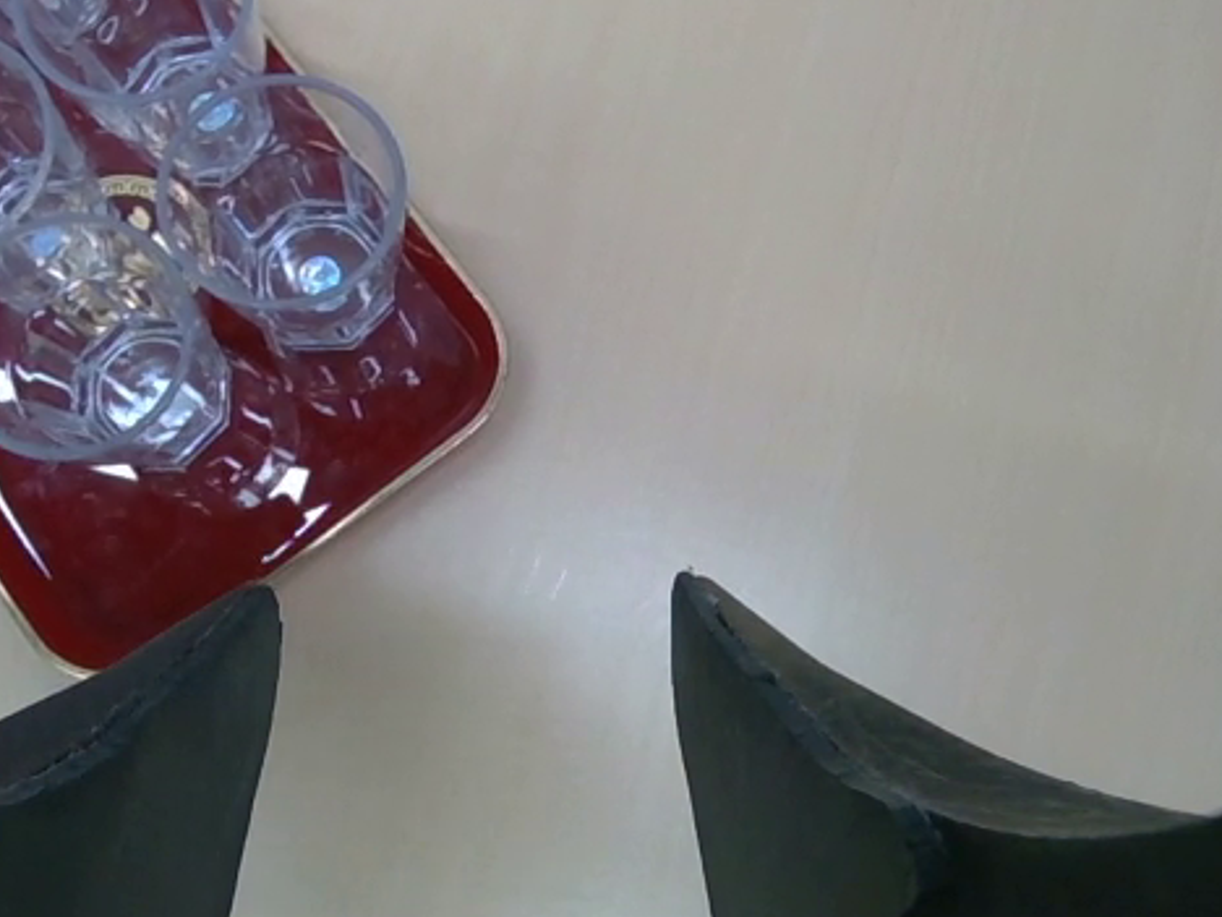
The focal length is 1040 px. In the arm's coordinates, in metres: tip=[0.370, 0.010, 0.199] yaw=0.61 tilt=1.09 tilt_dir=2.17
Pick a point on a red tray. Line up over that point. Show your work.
Red tray: at (100, 557)
Spot straight below the gripper: (486, 655)
Gap right in the picture ≈ -0.117 m
Gap up in the picture ≈ 0.030 m
Picture right, in the arm's axes = (cos(yaw), sin(yaw)) = (cos(0.61), sin(0.61)) = (0.820, 0.573)
Picture up, in the arm's axes = (-sin(yaw), cos(yaw)) = (-0.573, 0.820)
Move = gap right · picture right + gap up · picture up = -0.117 · (0.820, 0.573) + 0.030 · (-0.573, 0.820) = (-0.113, -0.042) m
Goal = tip + move = (0.370, 0.010) + (-0.113, -0.042) = (0.257, -0.032) m
Distance to move = √((-0.113)² + (-0.042)²) = 0.121 m
Lined up before moving (within 0.02 m)? 0.121 ≥ 0.02, so no
